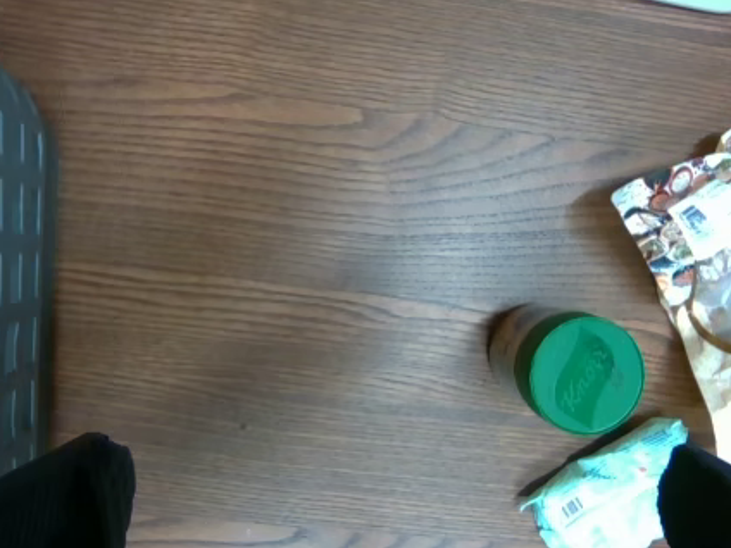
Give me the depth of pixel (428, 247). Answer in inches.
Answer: 14.8in
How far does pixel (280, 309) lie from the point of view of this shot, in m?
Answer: 0.374m
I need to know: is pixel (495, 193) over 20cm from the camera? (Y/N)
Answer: Y
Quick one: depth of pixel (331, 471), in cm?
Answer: 37.8cm
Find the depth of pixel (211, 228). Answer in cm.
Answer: 37.0cm
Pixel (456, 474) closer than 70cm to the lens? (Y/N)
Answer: Y
